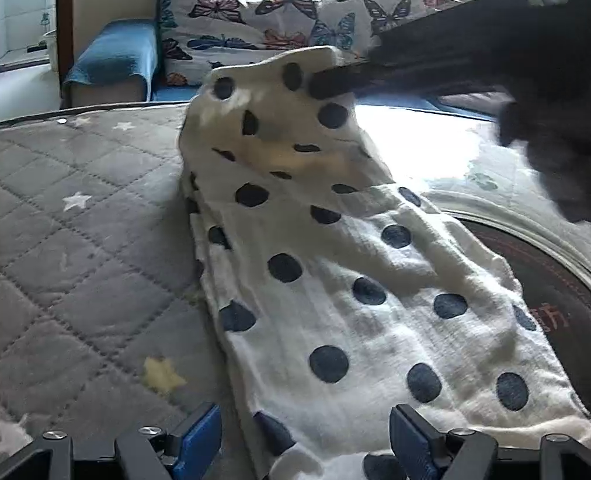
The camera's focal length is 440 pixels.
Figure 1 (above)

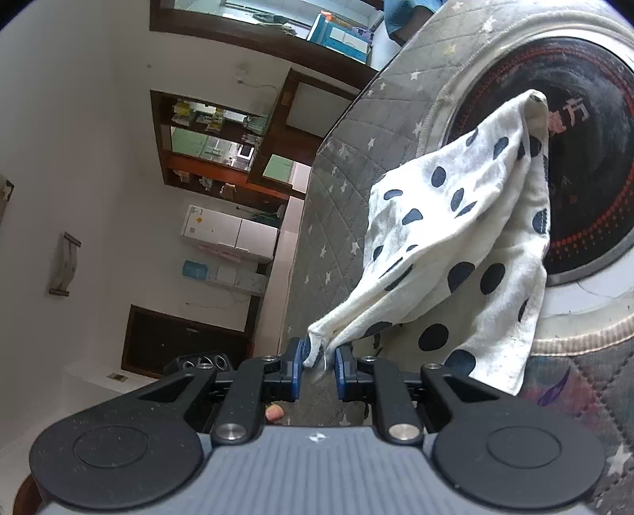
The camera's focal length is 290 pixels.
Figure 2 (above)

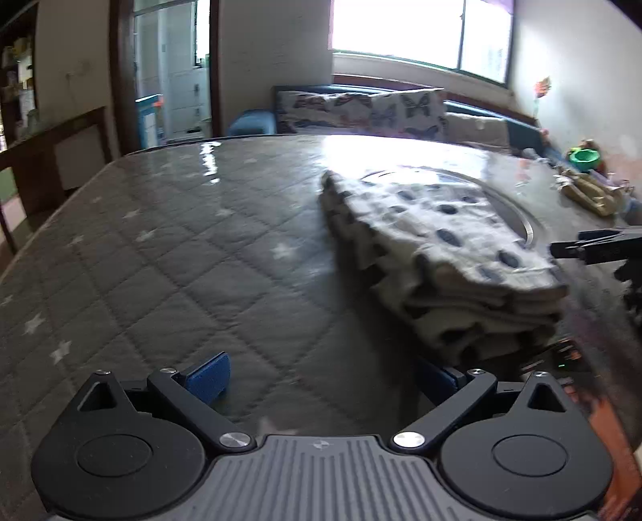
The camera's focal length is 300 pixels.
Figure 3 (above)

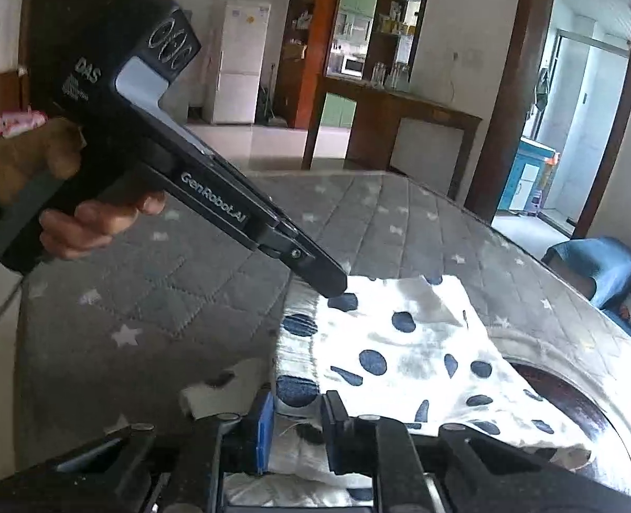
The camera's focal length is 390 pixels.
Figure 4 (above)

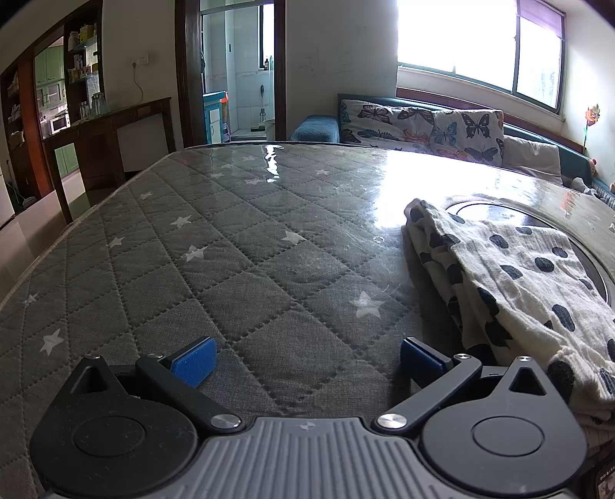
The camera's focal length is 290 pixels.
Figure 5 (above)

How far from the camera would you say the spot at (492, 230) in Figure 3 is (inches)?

8.5 in

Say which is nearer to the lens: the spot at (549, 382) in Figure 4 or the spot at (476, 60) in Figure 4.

the spot at (549, 382) in Figure 4

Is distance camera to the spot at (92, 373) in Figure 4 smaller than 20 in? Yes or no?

yes

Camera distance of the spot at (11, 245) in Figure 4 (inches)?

6.7 in

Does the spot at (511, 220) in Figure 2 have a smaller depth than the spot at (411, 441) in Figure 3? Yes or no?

no

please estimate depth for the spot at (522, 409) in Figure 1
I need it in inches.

6.6 in

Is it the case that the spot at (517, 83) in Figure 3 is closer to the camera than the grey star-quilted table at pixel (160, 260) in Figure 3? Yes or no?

no

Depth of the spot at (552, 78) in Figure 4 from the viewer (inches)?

121.5 in

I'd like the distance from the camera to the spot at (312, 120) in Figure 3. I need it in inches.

62.1 in

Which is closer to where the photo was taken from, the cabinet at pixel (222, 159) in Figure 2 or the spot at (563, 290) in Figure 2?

the spot at (563, 290) in Figure 2

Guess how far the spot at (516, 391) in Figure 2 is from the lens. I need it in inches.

5.3 in

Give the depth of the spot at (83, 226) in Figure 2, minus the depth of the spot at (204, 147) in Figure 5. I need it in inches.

79.0 in

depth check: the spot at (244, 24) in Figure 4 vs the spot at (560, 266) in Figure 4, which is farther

the spot at (244, 24) in Figure 4

